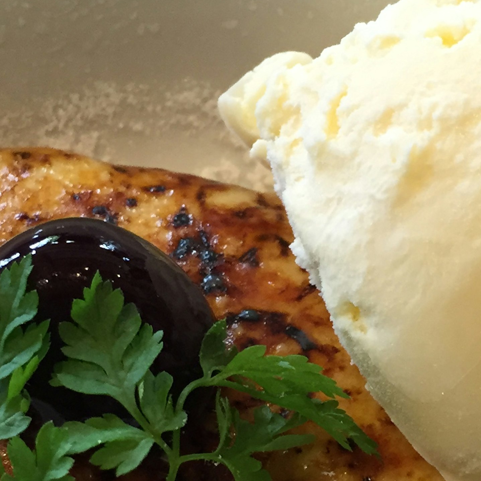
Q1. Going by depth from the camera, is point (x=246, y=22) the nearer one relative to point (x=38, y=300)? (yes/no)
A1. no

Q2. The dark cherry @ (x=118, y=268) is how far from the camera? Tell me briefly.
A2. Roughly 15.7cm.

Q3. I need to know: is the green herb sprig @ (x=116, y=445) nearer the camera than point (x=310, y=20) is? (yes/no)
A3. yes

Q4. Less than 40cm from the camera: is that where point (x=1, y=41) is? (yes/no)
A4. yes

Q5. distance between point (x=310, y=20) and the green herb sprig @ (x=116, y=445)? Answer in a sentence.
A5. It comes to 7.0cm.

